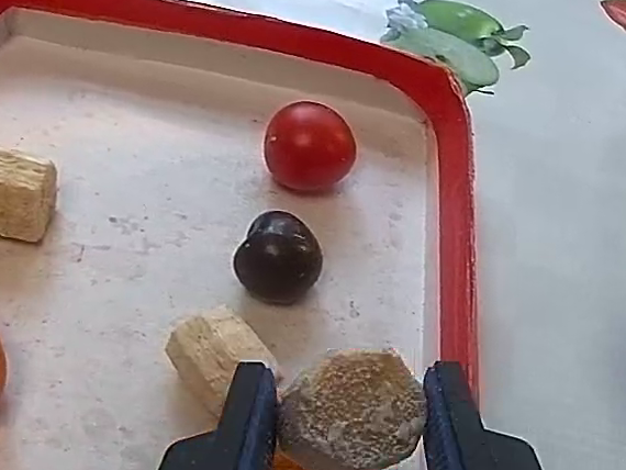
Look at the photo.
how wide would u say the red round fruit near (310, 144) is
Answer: Around 1.3 inches
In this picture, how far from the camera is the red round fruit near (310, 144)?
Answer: Around 9.1 inches
